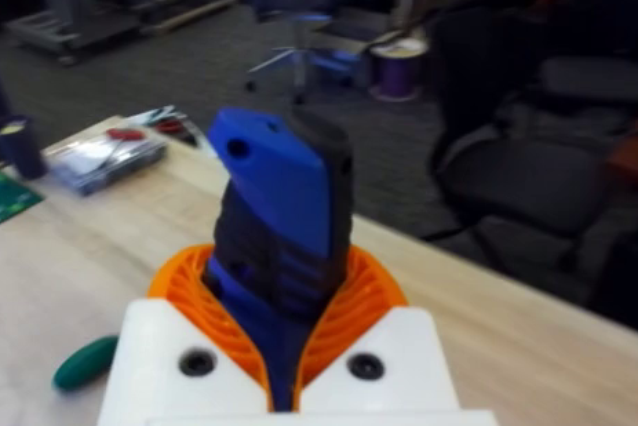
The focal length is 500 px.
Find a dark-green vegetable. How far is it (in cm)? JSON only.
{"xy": [84, 364], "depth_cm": 56.0}
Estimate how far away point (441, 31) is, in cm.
137.4
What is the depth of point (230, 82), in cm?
327.6
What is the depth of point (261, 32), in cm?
399.4
